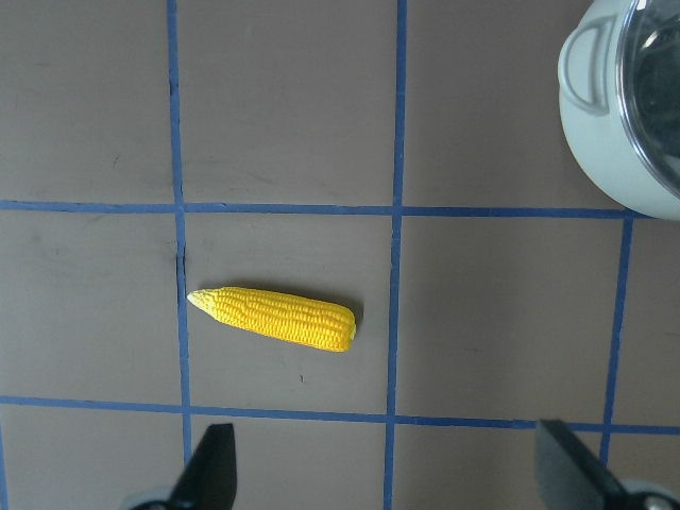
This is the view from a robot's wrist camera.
How far away does the corn at column 274, row 317 sit from the point where this was shot? Tell me briefly.
Answer: 50.7 centimetres, roughly.
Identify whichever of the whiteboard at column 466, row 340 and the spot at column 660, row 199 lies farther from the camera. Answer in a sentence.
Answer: I can't spot any whiteboard.
Is the spot at column 625, row 40 out past 20 centimetres from the camera?
Answer: Yep.
So how far away from us is the spot at column 628, row 221 in this picture? Tell me briefly.
Answer: Looks like 51.1 centimetres.
